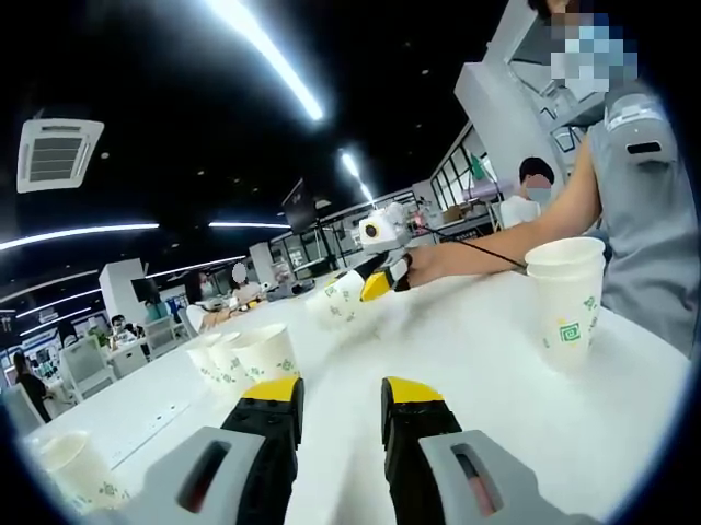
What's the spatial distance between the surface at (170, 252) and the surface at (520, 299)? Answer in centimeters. 658.1 centimeters
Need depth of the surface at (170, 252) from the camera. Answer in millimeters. 4681 millimeters
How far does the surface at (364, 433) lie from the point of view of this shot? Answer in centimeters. 14.7 centimeters
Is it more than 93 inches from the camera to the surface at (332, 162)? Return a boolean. True
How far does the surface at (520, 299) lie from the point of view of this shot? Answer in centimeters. 24.9 centimeters
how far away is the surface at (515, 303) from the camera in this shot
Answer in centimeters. 24.7 centimeters
